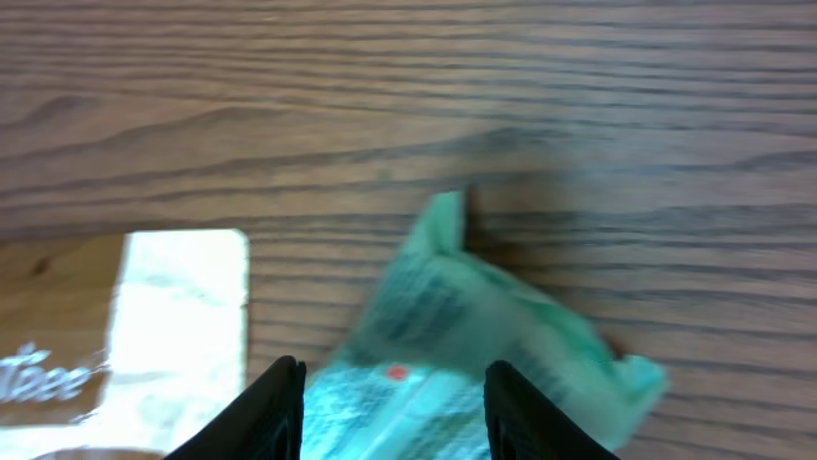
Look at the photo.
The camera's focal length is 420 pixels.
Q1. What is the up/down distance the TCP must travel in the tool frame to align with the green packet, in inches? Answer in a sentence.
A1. It's 0.2 inches up.

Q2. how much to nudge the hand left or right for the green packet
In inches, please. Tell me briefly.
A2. About 0.5 inches right, I think.

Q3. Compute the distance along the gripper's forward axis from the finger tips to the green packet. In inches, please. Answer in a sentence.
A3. I'd say 0.7 inches.

